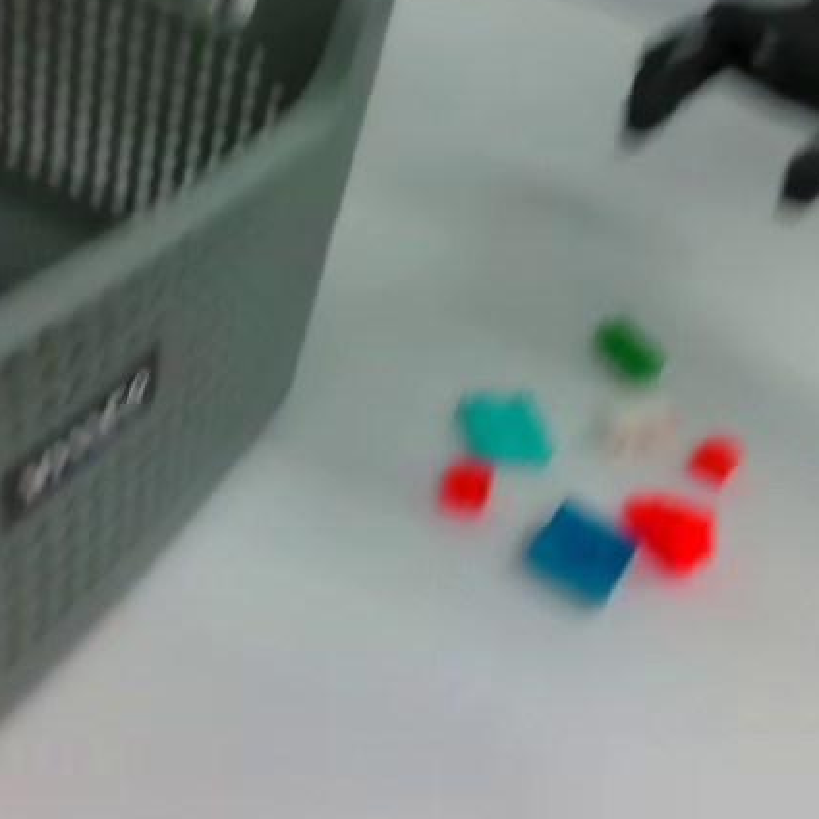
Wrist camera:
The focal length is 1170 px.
How distant is the green block at (626, 348) from the small red block at (468, 480)? Give it in centimeters. around 13 centimetres
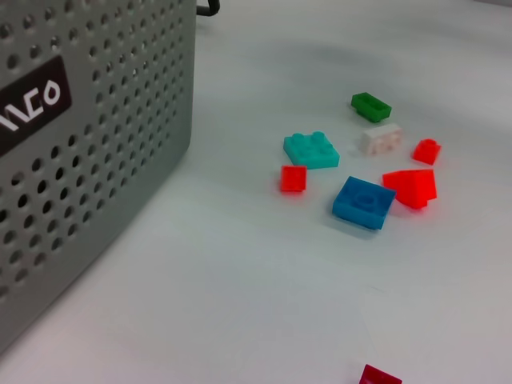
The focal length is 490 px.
How distant is the green block at (369, 106) from the grey perforated storage bin at (90, 147)? Give it in centimeters. around 25 centimetres
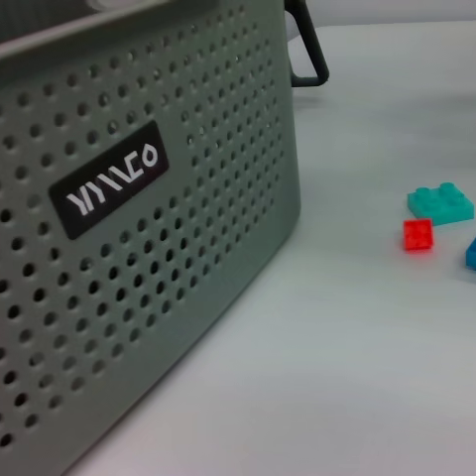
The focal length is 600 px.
How distant is the grey perforated storage bin at (149, 116) from the small red block at (417, 230)? Give it in centimeters. around 18 centimetres
